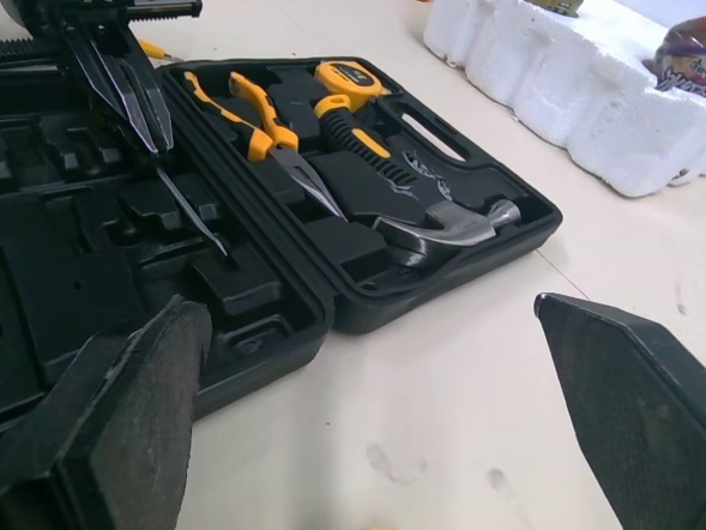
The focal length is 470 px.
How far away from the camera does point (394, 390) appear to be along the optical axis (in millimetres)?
213

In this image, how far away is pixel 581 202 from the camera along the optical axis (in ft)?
1.297

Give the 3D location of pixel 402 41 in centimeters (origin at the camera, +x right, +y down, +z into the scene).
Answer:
(5.8, -26.6, 55.5)

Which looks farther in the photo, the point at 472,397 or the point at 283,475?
the point at 472,397

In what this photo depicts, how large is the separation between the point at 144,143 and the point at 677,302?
0.352 meters

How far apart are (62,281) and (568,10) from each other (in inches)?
19.26

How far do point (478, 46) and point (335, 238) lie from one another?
37.7cm

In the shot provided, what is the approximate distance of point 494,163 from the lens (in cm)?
33.6

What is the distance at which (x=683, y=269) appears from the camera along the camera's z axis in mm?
357

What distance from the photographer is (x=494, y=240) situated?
27.0 centimetres

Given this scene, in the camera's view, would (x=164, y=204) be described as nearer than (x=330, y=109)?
Yes

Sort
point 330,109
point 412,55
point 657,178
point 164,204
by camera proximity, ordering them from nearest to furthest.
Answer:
point 164,204 → point 330,109 → point 657,178 → point 412,55

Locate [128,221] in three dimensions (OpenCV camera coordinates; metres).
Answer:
(-0.106, -0.021, 0.220)

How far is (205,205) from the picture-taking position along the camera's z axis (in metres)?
0.234

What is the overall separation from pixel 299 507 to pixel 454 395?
0.291ft

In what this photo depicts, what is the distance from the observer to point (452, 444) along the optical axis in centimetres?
20.2

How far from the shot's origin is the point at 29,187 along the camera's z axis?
225mm

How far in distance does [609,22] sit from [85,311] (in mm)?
552

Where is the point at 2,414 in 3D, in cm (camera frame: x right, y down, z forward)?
(-11.5, 4.9, 15.2)

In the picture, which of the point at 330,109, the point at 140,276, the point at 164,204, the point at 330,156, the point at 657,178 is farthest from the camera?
the point at 657,178

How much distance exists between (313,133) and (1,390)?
222 mm

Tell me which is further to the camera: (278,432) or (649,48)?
(649,48)

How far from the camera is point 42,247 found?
19.1cm
